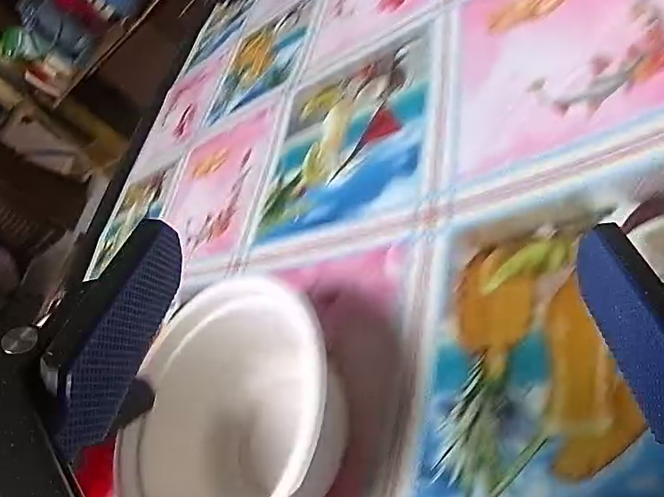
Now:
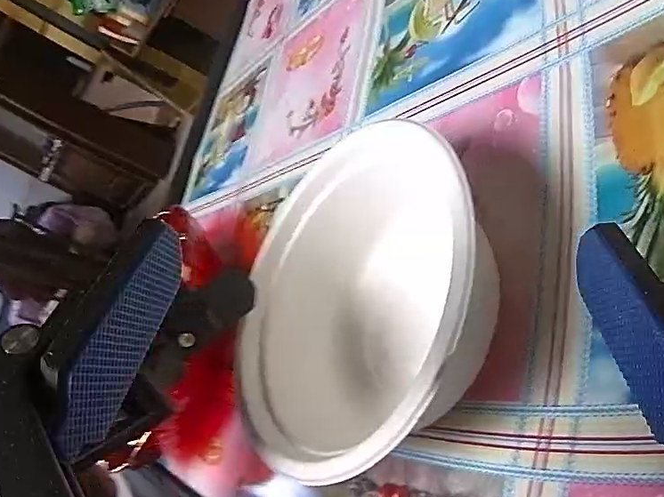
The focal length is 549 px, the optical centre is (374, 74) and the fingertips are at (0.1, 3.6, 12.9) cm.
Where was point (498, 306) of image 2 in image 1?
[345, 445]
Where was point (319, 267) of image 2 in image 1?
[195, 386]
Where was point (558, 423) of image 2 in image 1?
out of view
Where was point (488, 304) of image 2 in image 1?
[335, 443]
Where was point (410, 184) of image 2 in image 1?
[280, 327]
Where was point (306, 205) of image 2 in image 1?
[189, 326]
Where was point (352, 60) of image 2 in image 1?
[250, 185]
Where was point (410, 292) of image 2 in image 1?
[273, 422]
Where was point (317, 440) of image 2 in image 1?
out of view
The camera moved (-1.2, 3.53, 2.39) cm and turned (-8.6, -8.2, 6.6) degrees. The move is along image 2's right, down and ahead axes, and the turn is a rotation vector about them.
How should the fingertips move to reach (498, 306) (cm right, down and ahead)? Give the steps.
Same point in image 1: (345, 445)
Lens distortion: too large to triangulate
Depth by eye ≈ 16.9 cm
Right of the camera ≈ 4.2 cm
Down from the camera ≈ 7.8 cm
From the fingertips = (right, down, depth) − fingertips = (4.2, 7.8, 16.9) − (0.1, 3.6, 12.9) = (4.1, 4.2, 4.0) cm
If I closed now, would that point be between the fingertips? no
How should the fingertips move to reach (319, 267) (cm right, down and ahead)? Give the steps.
Same point in image 1: (195, 386)
Lens distortion: too large to triangulate
Depth by eye ≈ 22.4 cm
Right of the camera ≈ -2.3 cm
Down from the camera ≈ 8.3 cm
From the fingertips = (right, down, depth) − fingertips = (-2.3, 8.3, 22.4) − (0.1, 3.6, 12.9) = (-2.4, 4.7, 9.5) cm
If I closed now, would that point be between the fingertips? no
